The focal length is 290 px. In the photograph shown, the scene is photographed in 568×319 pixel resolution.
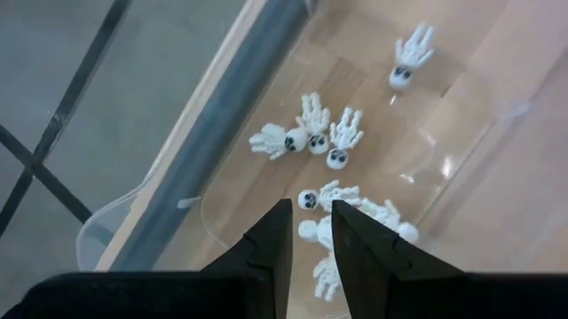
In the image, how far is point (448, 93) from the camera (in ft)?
0.523

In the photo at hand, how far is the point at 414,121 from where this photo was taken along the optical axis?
163mm

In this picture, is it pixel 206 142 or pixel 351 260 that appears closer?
pixel 351 260

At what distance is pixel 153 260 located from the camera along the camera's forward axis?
20.3 centimetres

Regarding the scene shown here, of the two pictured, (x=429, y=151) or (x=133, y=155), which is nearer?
(x=429, y=151)

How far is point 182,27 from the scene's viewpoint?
114.0 centimetres

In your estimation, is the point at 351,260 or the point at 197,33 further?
the point at 197,33

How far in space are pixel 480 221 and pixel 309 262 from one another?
0.100 m

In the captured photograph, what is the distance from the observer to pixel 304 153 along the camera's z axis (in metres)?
0.176

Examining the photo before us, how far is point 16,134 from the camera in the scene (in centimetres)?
139.3

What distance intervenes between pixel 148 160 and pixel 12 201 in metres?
0.836

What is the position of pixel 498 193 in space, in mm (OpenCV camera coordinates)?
(115, 17, 155)

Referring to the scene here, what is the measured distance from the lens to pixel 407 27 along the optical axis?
6.54 inches

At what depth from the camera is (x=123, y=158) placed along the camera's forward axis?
1.226 m

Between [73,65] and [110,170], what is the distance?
522 mm

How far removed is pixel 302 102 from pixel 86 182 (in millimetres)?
1445

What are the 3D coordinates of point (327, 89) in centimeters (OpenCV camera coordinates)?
(2.5, -4.4, 17.4)

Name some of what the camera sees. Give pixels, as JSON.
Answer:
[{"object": "clear bin", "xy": [222, 231]}]
